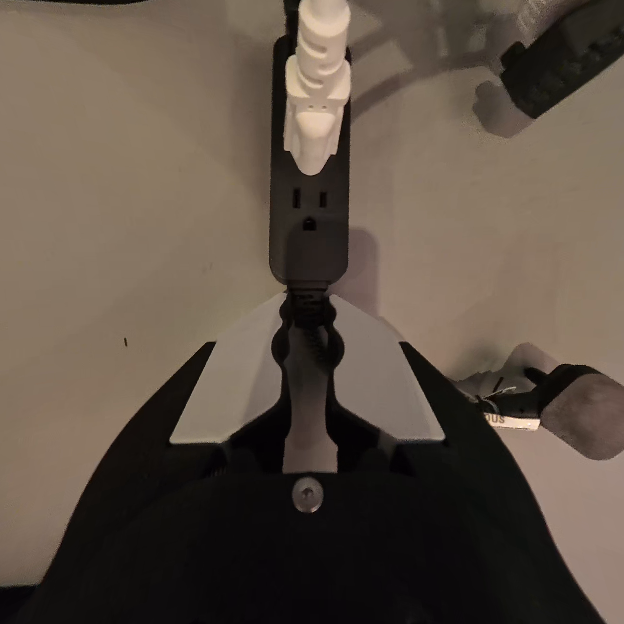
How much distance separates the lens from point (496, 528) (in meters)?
0.048

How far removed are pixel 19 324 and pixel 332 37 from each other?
0.193m

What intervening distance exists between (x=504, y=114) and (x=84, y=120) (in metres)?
0.239

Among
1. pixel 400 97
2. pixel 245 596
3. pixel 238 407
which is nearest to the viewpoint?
pixel 245 596

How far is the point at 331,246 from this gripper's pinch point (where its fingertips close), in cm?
3.3

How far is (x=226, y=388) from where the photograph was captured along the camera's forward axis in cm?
7.7

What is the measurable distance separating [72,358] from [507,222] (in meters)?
0.257

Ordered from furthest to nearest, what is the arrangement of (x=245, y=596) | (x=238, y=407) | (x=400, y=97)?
(x=400, y=97) → (x=238, y=407) → (x=245, y=596)

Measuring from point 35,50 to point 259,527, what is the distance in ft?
0.810

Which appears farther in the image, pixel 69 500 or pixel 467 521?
pixel 69 500

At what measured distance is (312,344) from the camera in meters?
0.148

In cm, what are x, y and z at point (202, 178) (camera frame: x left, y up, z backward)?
(6.1, 7.4, -14.6)

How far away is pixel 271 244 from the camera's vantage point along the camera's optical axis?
0.124 meters

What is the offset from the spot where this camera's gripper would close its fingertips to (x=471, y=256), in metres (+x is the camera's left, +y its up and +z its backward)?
(-0.095, 0.026, -0.009)

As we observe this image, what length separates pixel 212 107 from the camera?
0.482 feet

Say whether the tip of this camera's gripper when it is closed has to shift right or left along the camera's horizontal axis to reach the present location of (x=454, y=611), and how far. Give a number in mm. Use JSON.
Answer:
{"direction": "right", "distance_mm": 21}

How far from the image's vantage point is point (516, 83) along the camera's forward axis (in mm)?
125

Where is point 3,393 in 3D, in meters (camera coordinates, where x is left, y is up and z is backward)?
(0.162, -0.043, -0.138)

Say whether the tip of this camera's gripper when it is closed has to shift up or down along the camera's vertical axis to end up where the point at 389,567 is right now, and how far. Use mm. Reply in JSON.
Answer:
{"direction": "down", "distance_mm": 47}

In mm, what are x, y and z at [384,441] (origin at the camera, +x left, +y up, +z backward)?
(-18, -32, -64)

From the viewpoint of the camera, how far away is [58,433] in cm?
13.9

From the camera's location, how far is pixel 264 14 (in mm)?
149

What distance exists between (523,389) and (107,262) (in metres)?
0.247

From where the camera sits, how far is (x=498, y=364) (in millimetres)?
154

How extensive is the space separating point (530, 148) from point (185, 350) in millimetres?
233

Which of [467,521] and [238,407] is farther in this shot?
[238,407]

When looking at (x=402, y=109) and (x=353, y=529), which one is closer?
(x=353, y=529)
